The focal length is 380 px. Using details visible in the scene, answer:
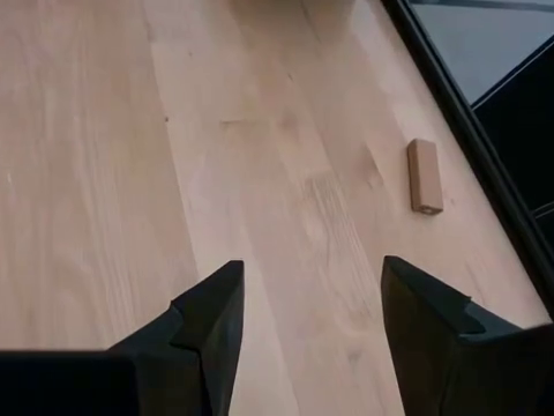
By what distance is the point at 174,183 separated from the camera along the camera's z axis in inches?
11.69

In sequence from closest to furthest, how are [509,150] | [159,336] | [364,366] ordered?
[159,336]
[364,366]
[509,150]

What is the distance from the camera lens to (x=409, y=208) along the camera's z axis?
0.353 metres

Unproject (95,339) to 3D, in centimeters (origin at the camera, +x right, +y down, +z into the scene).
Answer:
(-11.7, 8.4, 23.4)

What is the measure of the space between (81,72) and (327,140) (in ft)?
0.752

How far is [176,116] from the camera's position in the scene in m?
0.325

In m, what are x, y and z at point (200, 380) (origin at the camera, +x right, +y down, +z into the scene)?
(-0.013, 0.029, 0.062)

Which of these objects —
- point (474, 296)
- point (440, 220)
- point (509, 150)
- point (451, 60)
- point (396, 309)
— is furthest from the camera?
point (451, 60)

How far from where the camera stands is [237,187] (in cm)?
31.1

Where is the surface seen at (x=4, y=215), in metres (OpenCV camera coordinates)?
(-0.190, 0.005, 0.249)

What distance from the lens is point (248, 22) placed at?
0.403 metres

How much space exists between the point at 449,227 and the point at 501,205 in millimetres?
68

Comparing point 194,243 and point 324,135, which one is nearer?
point 194,243

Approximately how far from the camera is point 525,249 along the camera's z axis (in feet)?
1.185

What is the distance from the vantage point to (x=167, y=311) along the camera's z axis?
0.074m

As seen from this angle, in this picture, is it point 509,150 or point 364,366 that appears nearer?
point 364,366

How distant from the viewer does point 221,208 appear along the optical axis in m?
0.299

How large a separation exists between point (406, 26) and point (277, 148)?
260 mm

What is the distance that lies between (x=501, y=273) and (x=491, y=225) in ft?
0.156

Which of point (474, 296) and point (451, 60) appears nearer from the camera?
point (474, 296)

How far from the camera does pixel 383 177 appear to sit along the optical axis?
1.183ft

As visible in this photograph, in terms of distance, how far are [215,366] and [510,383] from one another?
0.048 metres

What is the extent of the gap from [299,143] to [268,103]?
2.03 inches
